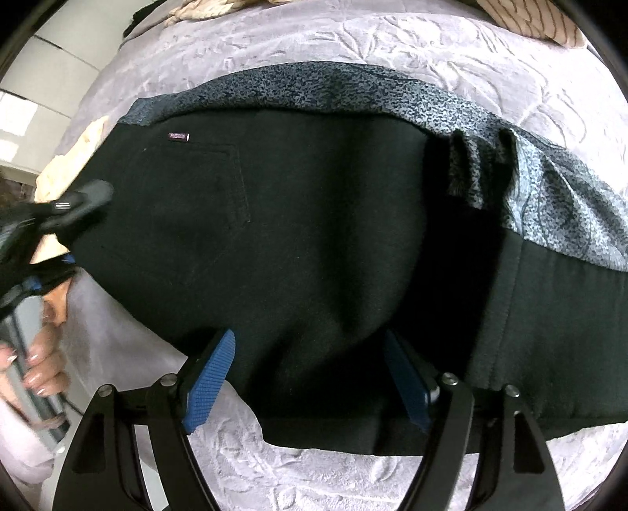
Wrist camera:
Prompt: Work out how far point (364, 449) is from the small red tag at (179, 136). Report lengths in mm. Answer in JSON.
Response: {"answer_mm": 228}

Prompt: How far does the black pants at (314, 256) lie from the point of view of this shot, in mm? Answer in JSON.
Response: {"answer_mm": 116}

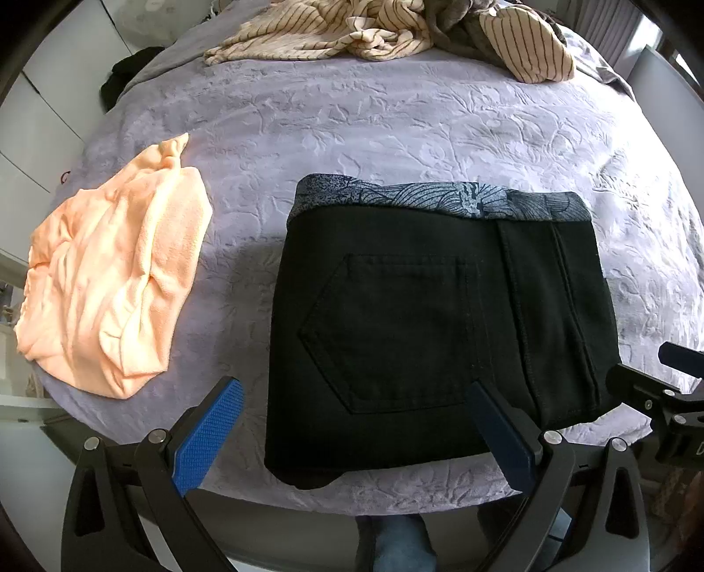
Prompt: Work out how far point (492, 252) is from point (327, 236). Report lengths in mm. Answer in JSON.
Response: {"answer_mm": 111}

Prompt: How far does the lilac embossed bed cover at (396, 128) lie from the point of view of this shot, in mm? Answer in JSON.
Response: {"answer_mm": 259}

